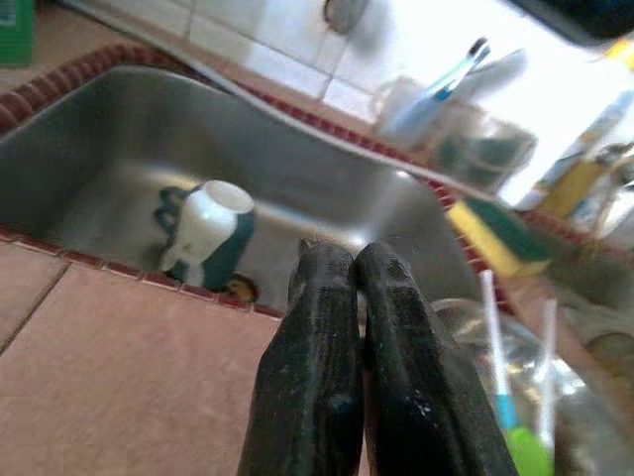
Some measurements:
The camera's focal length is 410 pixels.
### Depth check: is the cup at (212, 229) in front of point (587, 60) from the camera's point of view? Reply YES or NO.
YES

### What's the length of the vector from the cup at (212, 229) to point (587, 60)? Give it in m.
Measured in 3D, the distance from the cup at (212, 229) to point (587, 60) is 0.493 m.

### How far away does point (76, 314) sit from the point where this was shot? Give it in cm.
Point (76, 314) appears at a camera distance of 17.2 cm.

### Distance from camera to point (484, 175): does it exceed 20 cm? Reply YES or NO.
YES

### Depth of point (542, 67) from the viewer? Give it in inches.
The depth of point (542, 67) is 21.2 in.

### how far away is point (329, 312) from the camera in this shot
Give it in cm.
Point (329, 312) sits 6.9 cm from the camera.

